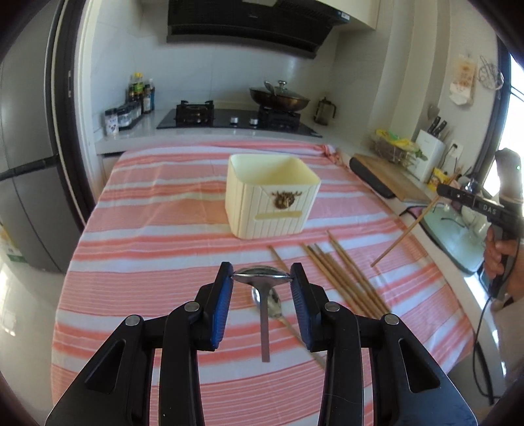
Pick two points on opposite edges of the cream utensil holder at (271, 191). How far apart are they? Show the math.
Actual size ≈ 17.8 cm
Edges: (272, 236), (273, 154)
Apparent size = sqrt((273 - 272)^2 + (236 - 154)^2) = 82 px
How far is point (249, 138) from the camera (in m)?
0.717
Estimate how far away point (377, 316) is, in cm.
28.8
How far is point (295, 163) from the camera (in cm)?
43.7
